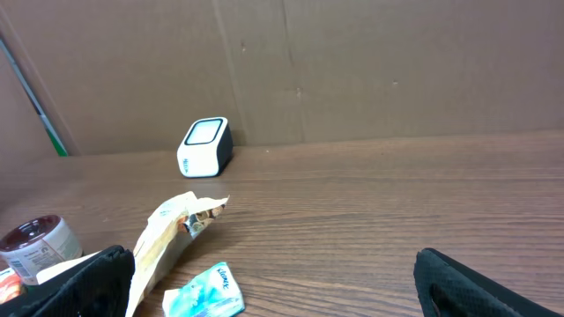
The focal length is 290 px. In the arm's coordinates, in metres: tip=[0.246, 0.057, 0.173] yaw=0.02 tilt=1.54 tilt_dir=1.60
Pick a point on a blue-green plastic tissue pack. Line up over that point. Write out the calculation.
Blue-green plastic tissue pack: at (210, 296)
Where the gripper would land: below the image
Offset right in the image ≈ -0.100 m
Offset up in the image ≈ 0.123 m
Image right, in the arm's axes = (cos(yaw), sin(yaw)) = (cos(0.02), sin(0.02)) = (1.000, 0.020)
Image up, in the arm's axes = (-sin(yaw), cos(yaw)) = (-0.020, 1.000)
Move = offset right * image right + offset up * image up = -0.100 * (1.000, 0.020) + 0.123 * (-0.020, 1.000) = (-0.102, 0.121) m
New position = tip + move = (0.246, 0.057) + (-0.102, 0.121) = (0.144, 0.178) m
Distance to move = sqrt((-0.102)^2 + 0.121^2) = 0.158 m
Already lined up (within 0.02 m)? 0.158 >= 0.02, so no
